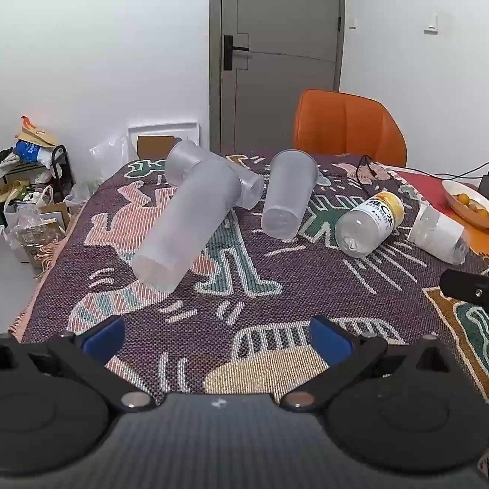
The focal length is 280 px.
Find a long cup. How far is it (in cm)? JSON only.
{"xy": [201, 202], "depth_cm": 32.5}
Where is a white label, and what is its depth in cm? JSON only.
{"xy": [374, 206], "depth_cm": 32.6}
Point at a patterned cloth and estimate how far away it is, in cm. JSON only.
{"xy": [232, 330], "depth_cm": 25.6}
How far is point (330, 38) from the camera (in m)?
1.29
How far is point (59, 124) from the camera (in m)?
1.48
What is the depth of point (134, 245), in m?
0.35
